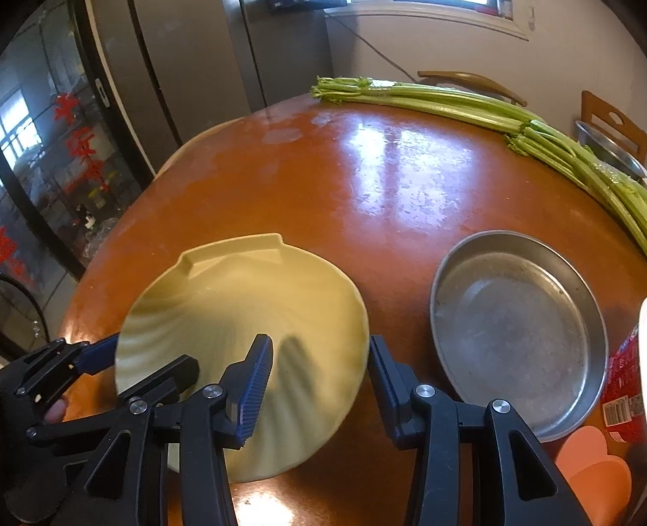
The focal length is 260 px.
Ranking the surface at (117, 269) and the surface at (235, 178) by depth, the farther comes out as the surface at (235, 178).
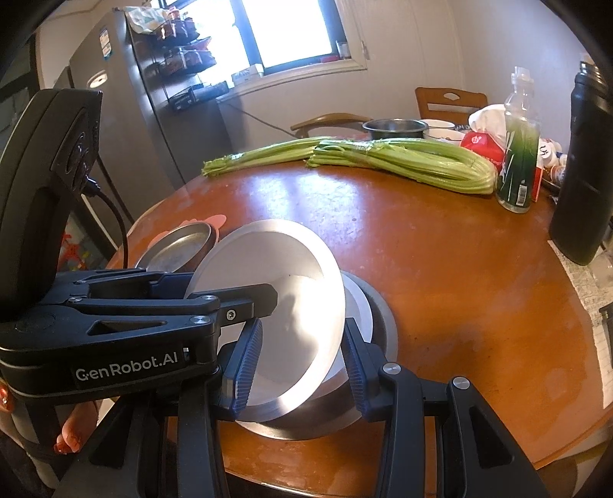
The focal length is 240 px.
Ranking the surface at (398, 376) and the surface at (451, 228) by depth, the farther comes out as the surface at (451, 228).
